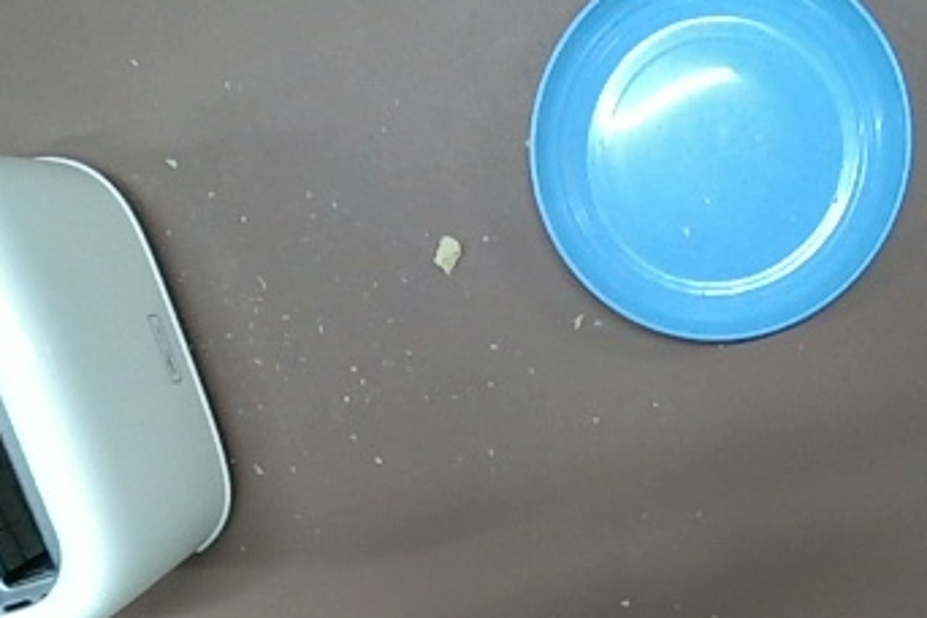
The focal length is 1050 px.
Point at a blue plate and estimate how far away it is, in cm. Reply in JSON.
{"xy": [722, 117], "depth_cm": 55.8}
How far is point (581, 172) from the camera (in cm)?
56.1
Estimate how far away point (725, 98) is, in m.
0.556
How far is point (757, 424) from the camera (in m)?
0.602
